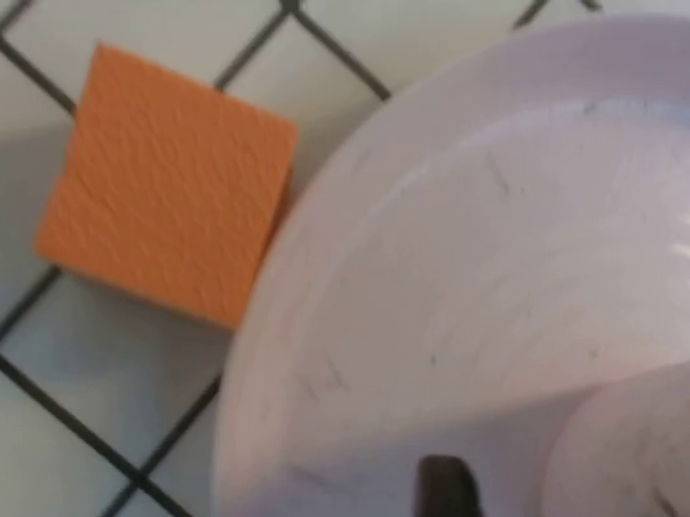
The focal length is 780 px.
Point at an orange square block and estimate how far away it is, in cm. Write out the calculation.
Position in the image: (165, 202)
Opposite edges: (130, 291), (204, 85)
Size in pixels = √((204 − 130)² + (291 − 85)²) = 219 px
True size ≈ 4.2 cm
Distance = focal length × true size / size in pixels = 780 × 4.2 / 219 = 15.0 cm
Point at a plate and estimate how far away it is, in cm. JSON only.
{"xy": [509, 247], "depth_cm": 19.4}
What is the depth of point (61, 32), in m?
0.182
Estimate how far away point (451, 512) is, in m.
0.095
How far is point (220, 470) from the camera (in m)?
0.171
